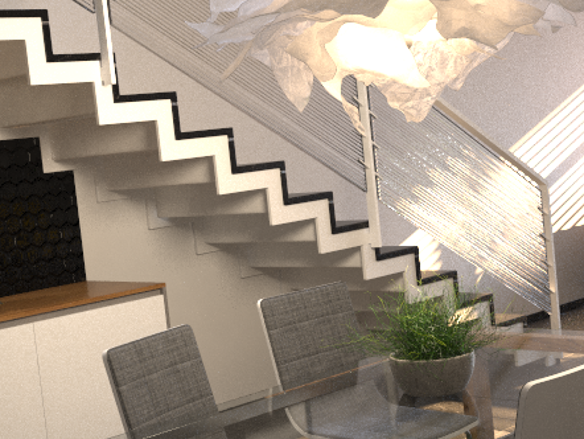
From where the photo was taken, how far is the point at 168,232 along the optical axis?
5.94 m

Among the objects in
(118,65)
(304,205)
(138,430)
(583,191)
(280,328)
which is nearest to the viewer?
(138,430)

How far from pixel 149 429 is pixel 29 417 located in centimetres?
159

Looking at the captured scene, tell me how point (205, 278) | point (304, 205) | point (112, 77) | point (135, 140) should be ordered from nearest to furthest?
point (112, 77) → point (135, 140) → point (304, 205) → point (205, 278)

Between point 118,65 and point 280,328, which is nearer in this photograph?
point 280,328

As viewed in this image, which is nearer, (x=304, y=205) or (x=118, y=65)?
(x=304, y=205)

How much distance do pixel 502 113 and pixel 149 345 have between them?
198 inches

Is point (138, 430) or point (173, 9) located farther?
point (173, 9)

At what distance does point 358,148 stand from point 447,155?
674 millimetres

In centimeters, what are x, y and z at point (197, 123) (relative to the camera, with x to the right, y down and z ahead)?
(-49, -50, 609)

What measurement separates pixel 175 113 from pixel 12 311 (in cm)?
105

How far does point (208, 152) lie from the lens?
4948 mm

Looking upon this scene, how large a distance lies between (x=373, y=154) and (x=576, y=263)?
3.51 metres

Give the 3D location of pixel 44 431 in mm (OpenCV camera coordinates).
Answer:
(-1001, 857, 4657)

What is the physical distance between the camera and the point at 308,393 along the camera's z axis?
3.43 m

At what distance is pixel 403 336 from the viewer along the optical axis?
3.33 m

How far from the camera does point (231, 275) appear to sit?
624 cm

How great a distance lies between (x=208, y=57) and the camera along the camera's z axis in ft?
16.0

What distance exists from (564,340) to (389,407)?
0.93 m

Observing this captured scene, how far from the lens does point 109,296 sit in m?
4.91

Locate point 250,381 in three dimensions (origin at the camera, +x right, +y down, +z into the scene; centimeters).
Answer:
(-23, 88, 631)

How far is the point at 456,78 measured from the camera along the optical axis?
338 centimetres

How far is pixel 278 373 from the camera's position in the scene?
401cm
